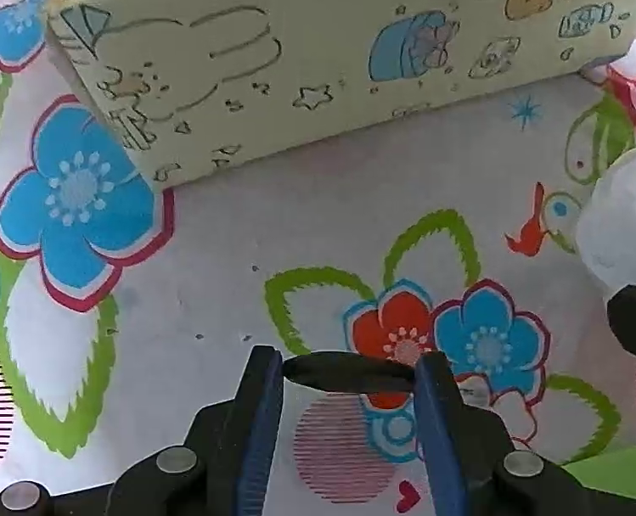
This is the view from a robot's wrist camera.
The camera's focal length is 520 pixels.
Input: Which object lies further away from the lens, the surface at (199, 512) or the surface at (550, 382)?
Output: surface at (550, 382)
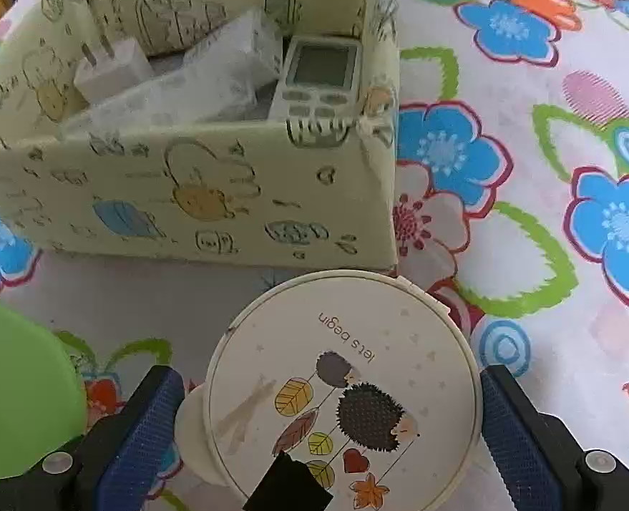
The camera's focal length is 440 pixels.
Input: Which object lies further away from the lens, the surface at (191, 185) or the surface at (392, 465)?
Output: surface at (191, 185)
